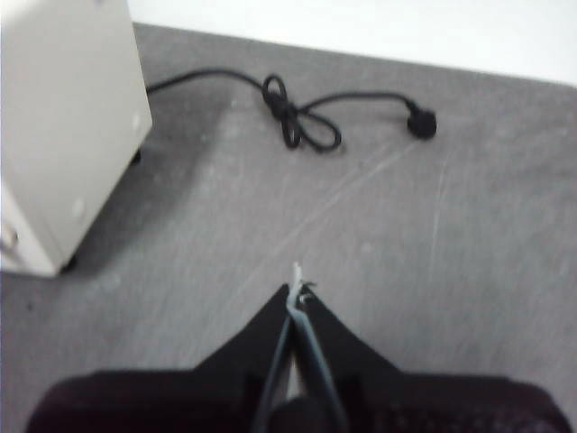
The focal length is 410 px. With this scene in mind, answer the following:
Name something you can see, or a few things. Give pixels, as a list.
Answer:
- knotted black cord [297, 116]

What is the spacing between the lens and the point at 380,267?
1.230 ft

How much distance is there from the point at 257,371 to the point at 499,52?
0.71 meters

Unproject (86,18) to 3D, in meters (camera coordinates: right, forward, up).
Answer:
(-0.146, 0.284, 0.137)

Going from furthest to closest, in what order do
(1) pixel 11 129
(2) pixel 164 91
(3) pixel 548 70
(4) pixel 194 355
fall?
(3) pixel 548 70 → (2) pixel 164 91 → (4) pixel 194 355 → (1) pixel 11 129

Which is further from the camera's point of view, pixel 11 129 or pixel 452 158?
pixel 452 158

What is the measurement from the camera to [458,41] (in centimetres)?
63.6

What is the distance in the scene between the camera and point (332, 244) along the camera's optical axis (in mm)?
388

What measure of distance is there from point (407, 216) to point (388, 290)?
0.324ft

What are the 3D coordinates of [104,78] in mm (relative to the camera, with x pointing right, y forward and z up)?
(-149, 317, 106)

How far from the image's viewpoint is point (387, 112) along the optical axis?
1.835 ft

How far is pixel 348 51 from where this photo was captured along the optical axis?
2.197ft

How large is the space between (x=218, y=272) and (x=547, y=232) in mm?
340

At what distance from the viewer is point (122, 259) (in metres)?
0.35

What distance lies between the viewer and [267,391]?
0.263 ft

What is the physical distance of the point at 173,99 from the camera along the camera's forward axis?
528 millimetres

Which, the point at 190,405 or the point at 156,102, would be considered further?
the point at 156,102

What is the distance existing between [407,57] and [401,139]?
0.725 ft
